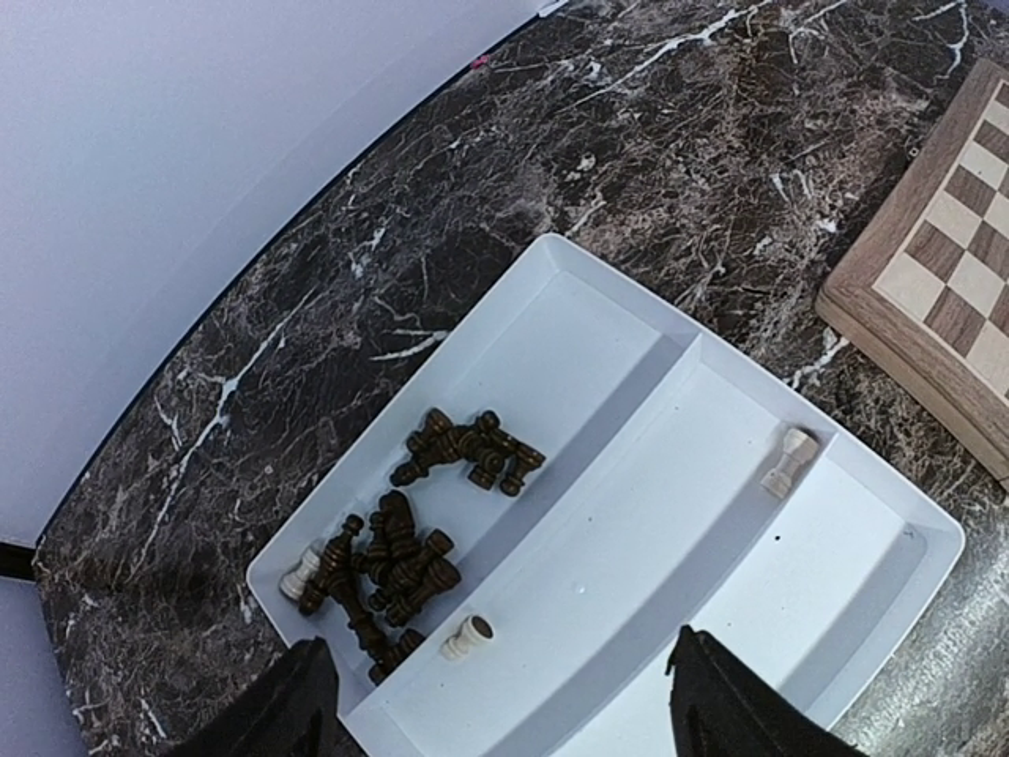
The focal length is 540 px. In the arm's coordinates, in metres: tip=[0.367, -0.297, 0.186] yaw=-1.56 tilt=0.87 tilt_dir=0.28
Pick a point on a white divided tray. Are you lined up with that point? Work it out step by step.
White divided tray: pixel (647, 529)
Going straight down, the gripper lands at: (610, 624)
Offset right in the picture ≈ 0.020 m
Offset up in the picture ≈ 0.046 m
Picture right, in the arm's axes = (cos(yaw), sin(yaw)) = (cos(-1.56), sin(-1.56)) = (0.011, -1.000)
Picture up, in the arm's axes = (-sin(yaw), cos(yaw)) = (1.000, 0.011)
Move = offset right × picture right + offset up × picture up = 0.020 × (0.011, -1.000) + 0.046 × (1.000, 0.011) = (0.046, -0.019) m
Goal = tip + move = (0.367, -0.297) + (0.046, -0.019) = (0.413, -0.316) m
Distance to move = √(0.046² + (-0.019)²) = 0.050 m
Lined up (within 0.02 m)? 0.050 ≥ 0.02, so no
